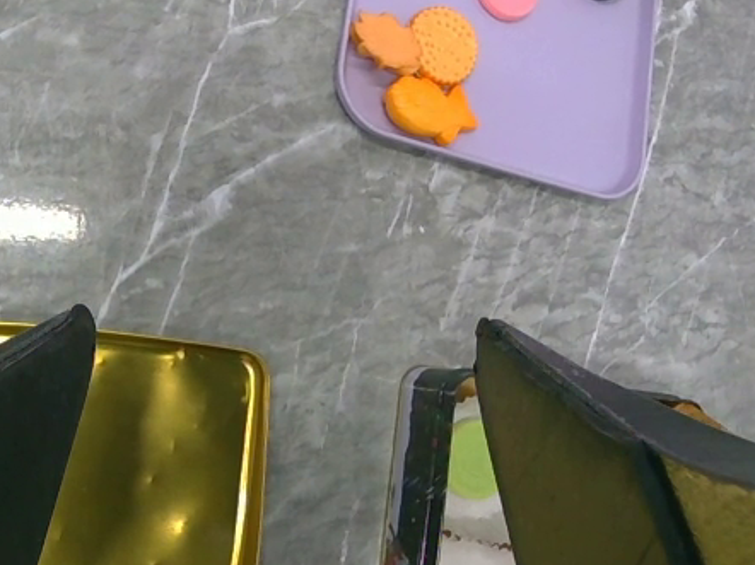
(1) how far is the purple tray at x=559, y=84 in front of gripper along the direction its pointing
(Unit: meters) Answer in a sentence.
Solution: The along-axis distance from the fingertips to the purple tray works out to 0.282 m.
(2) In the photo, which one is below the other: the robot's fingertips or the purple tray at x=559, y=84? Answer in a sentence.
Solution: In the photo, the robot's fingertips are below the purple tray at x=559, y=84.
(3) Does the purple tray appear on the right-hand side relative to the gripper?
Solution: Yes.
